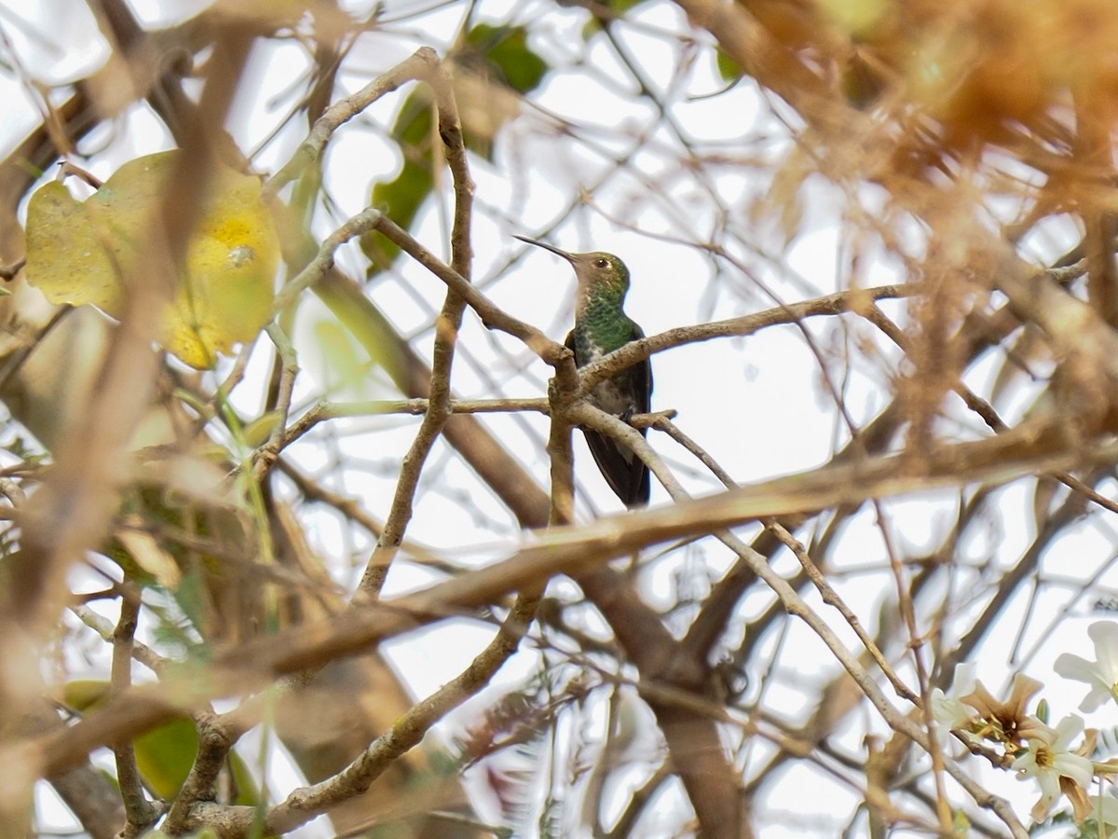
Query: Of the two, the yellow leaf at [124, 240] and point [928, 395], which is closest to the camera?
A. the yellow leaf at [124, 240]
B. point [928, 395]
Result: B
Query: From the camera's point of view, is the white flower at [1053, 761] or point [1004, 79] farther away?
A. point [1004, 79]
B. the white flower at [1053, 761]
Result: B
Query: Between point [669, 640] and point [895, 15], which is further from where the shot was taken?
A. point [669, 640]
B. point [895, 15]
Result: A
